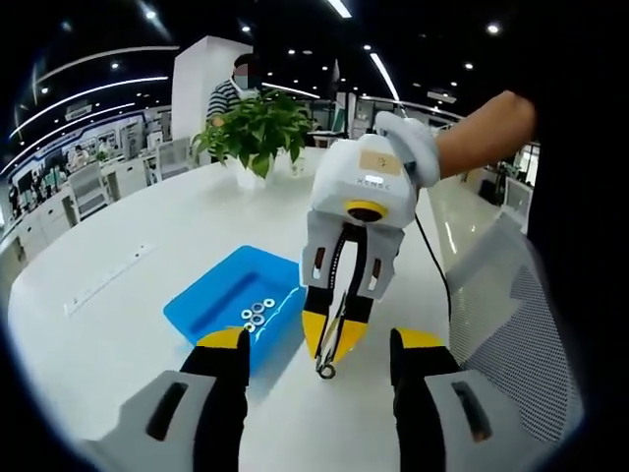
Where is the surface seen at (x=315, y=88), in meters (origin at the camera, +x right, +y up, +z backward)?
(-0.081, 3.947, -4.473)

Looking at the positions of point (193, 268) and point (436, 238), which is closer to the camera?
point (193, 268)

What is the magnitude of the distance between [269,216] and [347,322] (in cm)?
40.1

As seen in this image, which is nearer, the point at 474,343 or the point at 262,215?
the point at 474,343

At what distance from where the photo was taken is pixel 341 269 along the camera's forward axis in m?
0.362

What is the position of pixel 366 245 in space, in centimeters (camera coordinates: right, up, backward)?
(4.0, -0.7, -17.3)

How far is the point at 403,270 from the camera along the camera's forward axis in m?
0.364

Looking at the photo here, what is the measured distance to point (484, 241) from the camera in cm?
29.5

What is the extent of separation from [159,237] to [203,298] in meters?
0.290

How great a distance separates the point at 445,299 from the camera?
0.300m

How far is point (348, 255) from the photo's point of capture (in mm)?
401

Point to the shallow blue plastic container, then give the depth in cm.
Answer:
(222,295), 27.2 cm

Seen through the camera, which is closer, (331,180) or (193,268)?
(331,180)

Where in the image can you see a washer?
[325,371]

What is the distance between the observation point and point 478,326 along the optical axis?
0.755ft

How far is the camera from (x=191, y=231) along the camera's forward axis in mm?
430

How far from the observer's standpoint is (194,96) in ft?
7.295

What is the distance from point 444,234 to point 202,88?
394.9 cm

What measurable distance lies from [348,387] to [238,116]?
2.313ft
